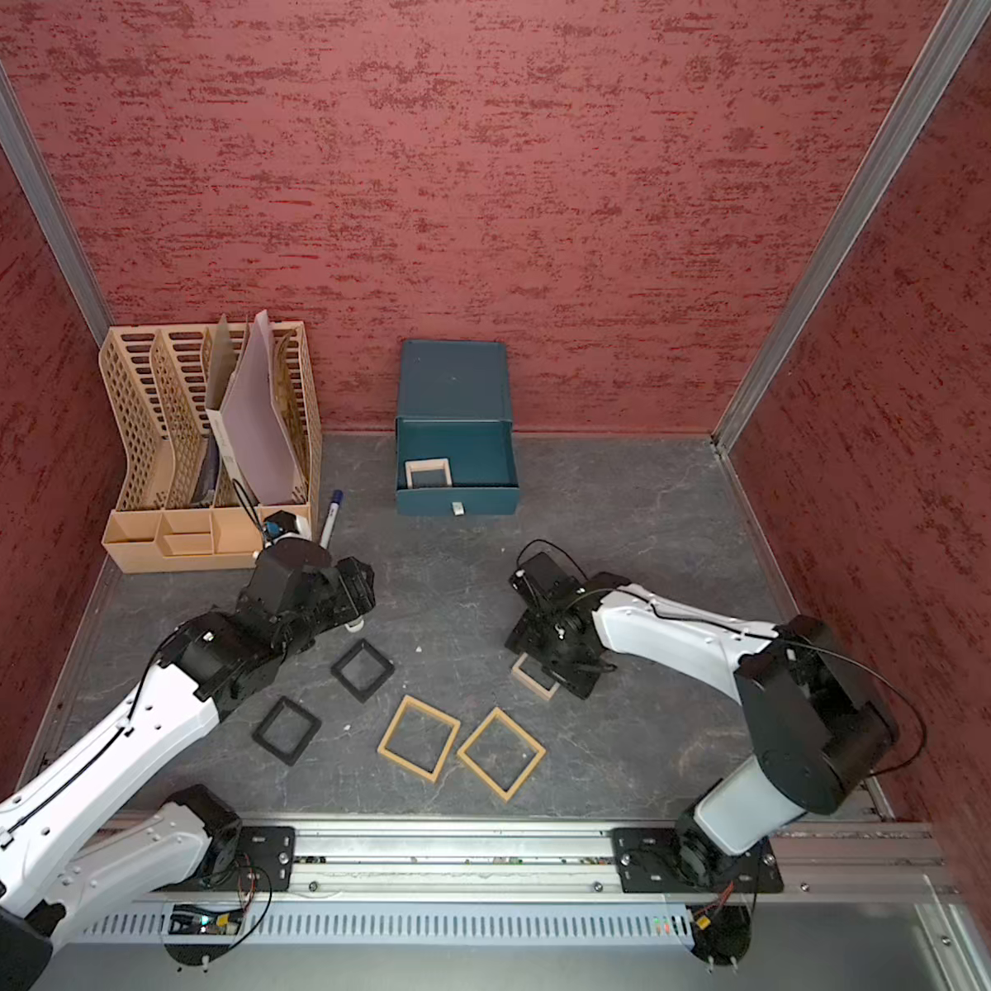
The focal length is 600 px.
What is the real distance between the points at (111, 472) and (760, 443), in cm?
123.1
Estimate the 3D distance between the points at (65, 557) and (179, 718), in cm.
63.5
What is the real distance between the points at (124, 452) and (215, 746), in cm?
52.8
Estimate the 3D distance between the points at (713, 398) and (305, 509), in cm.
83.6
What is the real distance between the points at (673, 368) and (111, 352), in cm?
101.6
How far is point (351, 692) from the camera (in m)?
0.90
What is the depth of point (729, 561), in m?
1.05
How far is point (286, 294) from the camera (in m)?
1.02
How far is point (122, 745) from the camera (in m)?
0.46
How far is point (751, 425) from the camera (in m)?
1.19
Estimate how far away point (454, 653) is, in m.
0.94
